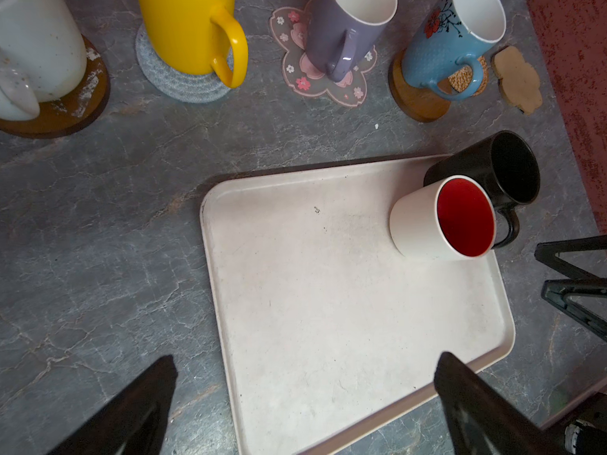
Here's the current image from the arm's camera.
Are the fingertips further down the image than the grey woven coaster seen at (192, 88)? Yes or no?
yes

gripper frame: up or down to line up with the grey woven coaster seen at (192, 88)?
up

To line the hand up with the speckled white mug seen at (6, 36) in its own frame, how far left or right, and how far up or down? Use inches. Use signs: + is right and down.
[-7.4, -4.3]

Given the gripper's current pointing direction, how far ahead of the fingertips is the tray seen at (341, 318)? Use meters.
0.156

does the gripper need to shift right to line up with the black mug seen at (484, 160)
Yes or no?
yes

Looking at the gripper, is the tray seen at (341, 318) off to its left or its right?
right

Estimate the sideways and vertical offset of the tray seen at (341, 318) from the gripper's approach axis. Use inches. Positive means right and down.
[1.6, 5.6]

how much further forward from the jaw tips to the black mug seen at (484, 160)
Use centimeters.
22.3

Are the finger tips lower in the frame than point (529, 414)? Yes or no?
no

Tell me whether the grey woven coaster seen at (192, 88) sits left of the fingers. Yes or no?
yes

